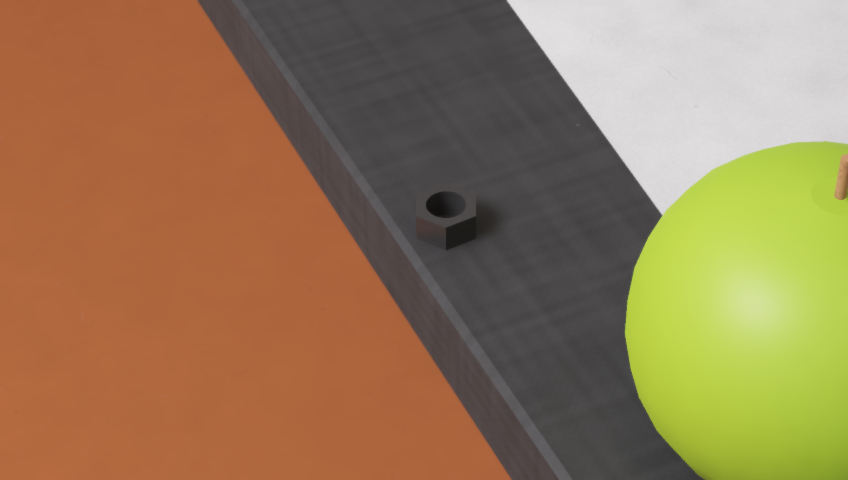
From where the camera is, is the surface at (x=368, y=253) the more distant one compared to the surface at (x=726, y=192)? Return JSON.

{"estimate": true}

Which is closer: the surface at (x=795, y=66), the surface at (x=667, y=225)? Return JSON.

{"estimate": "surface at (x=667, y=225)"}

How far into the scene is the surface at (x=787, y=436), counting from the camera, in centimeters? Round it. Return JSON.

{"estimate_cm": 35}

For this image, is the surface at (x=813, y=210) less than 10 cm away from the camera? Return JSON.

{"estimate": false}

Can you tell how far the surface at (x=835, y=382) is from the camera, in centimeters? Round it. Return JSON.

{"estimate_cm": 35}

